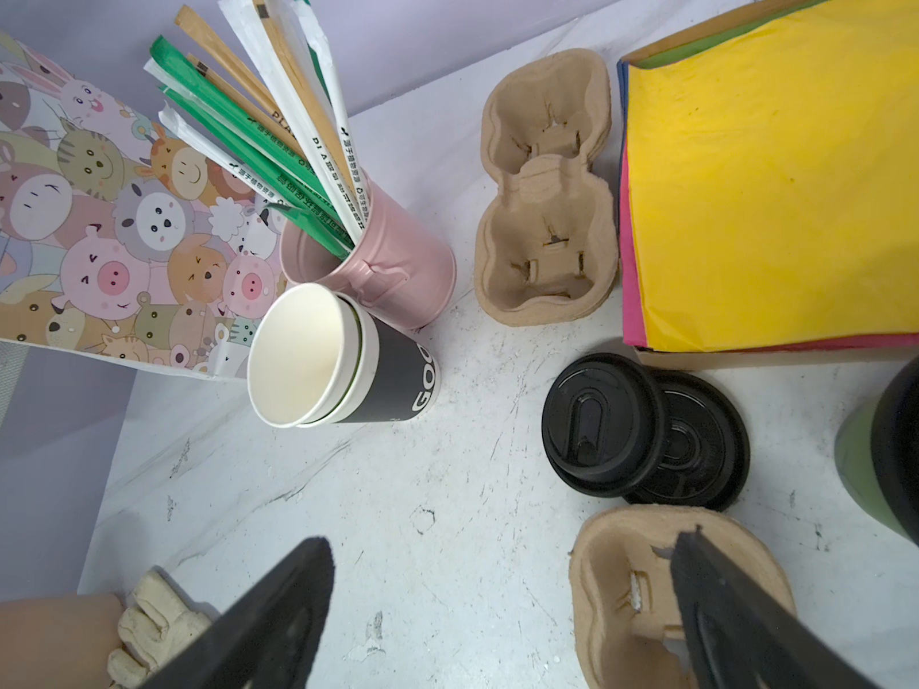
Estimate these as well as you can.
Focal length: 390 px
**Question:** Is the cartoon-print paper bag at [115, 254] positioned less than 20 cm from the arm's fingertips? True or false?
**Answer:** False

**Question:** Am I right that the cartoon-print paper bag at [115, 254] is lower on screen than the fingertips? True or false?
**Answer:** False

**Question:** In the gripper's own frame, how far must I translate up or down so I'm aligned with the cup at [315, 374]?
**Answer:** Down 6.7 cm

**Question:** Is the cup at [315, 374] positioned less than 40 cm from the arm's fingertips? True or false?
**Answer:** True

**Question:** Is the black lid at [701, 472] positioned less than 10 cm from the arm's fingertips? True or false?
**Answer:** False

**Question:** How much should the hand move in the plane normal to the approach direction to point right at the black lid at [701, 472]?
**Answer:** Right 12.0 cm and down 8.2 cm

